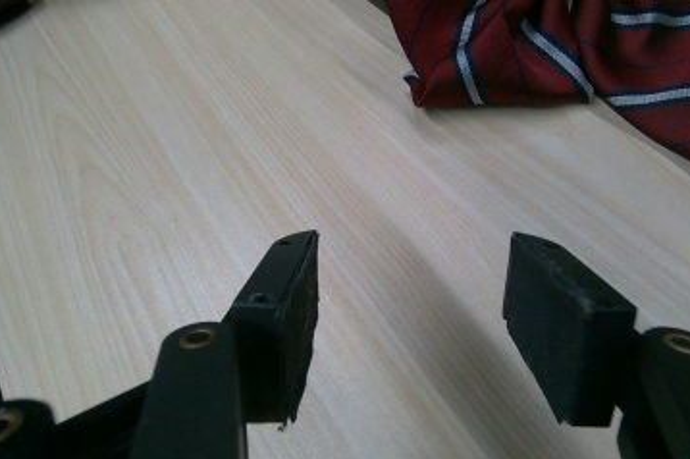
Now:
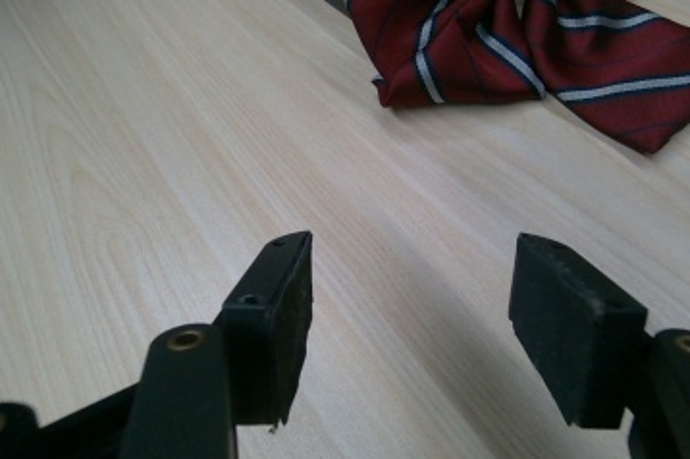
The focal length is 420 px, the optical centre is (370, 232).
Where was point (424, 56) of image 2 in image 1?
[466, 53]
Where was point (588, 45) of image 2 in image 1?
[643, 44]
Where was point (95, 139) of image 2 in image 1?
[105, 131]
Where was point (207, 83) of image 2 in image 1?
[224, 74]
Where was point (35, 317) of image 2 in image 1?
[43, 320]
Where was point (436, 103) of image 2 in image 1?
[475, 104]
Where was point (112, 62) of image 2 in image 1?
[123, 48]
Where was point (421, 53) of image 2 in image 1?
[461, 49]
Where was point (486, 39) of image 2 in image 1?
[532, 36]
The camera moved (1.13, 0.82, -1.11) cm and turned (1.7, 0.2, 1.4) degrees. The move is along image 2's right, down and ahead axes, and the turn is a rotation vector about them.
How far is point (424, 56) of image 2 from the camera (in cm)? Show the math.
Same point in image 1: (466, 53)
Lens distortion: small
Without the rotation = (466, 53) rotated by (-1.7, -0.2, -1.4) degrees = (459, 65)
Shift in x = 459 − 424 = 35 px
Pixels from centre = 459 − 370 = 89 px
Depth = (focal length × move right − pixels from centre × move ahead) / shift = (420 × 1.13 − 89 × (-1.11)) / 35 = (474.6 − (-98.79)) / 35 = 573.39 / 35 = 16.4 cm
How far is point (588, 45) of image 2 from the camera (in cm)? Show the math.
Same point in image 1: (643, 44)
Lens distortion: small
Without the rotation = (643, 44) rotated by (-1.7, -0.2, -1.4) degrees = (633, 53)
Shift in x = 633 − 588 = 45 px
Pixels from centre = 633 − 370 = 263 px
Depth = (focal length × move right − pixels from centre × move ahead) / shift = (420 × 1.13 − 263 × (-1.11)) / 45 = (474.6 − (-291.93)) / 45 = 766.53 / 45 = 17.0 cm
